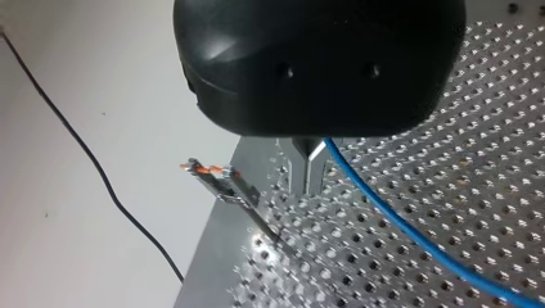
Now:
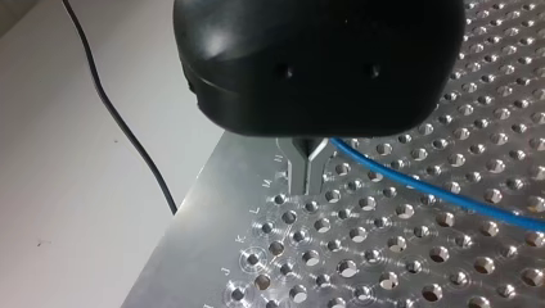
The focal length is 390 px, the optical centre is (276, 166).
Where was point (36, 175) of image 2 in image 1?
[32, 149]
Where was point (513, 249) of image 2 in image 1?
out of view
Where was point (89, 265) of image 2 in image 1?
[96, 234]
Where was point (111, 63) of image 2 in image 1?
[85, 27]
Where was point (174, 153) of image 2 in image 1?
[159, 126]
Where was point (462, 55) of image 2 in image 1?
[365, 168]
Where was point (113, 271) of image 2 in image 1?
[119, 239]
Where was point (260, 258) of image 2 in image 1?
out of view
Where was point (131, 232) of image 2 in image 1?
[130, 204]
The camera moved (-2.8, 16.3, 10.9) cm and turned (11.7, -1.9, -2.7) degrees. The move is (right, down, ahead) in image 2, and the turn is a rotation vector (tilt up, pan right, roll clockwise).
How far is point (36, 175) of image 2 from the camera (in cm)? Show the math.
In image 1: (32, 149)
Lens distortion: small
With the camera's turn undone = (32, 149) rotated by (-11.7, 1.9, 2.7) degrees = (47, 218)
Parallax in y = 218 − 175 = 43 px
Pixels from centre = 218 − 166 = 52 px
Depth = (focal length × move down − pixels from centre × move ahead) / parallax = (390 × 16.3 − 52 × 10.9) / 43 = (6357 − 566.8) / 43 = 5790.2 / 43 = 134.7 cm
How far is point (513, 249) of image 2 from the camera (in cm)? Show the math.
In image 1: out of view, so can't triangulate
Depth ≈ 18.7 cm
